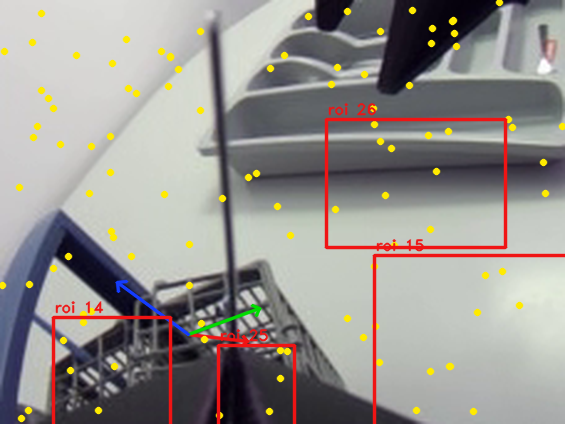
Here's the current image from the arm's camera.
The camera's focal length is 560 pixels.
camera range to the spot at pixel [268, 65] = 63.3 centimetres
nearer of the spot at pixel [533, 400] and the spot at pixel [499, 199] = the spot at pixel [533, 400]
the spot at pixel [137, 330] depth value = 26.7 centimetres
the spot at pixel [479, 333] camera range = 33.9 centimetres
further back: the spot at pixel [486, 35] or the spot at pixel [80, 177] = the spot at pixel [80, 177]
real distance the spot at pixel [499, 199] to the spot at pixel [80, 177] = 63.5 centimetres
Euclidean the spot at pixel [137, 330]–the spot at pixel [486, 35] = 47.6 centimetres
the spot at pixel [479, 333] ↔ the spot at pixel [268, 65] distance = 40.8 centimetres
